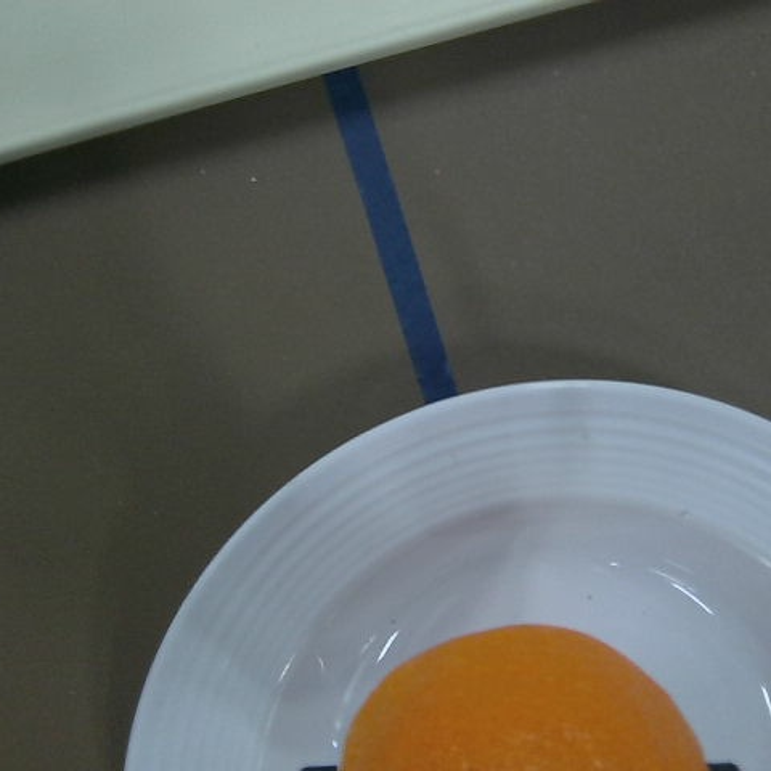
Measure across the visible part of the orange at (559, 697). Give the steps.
Real size ≈ 6.2 cm
Endpoints: (370, 697), (669, 697)
Size in the image = 669 − 370 = 299 px
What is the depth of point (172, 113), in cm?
19.0
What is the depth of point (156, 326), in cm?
19.5
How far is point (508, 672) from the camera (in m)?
0.141
